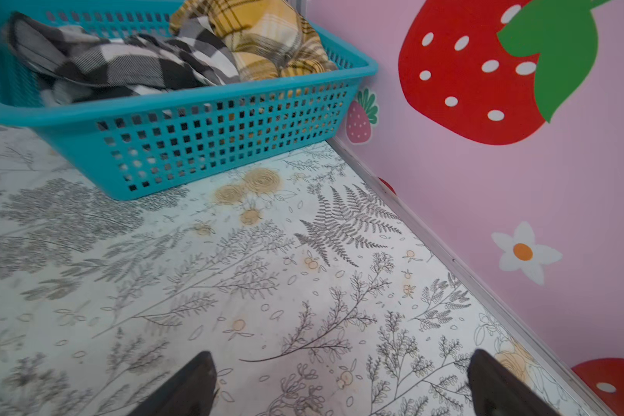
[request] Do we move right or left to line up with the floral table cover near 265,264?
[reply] left
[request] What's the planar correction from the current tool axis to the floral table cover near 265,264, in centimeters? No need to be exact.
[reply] left: 7 centimeters and down: 6 centimeters
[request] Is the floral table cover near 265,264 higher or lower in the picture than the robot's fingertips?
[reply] higher
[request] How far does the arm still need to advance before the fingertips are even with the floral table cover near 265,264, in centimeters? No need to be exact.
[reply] 14 centimeters
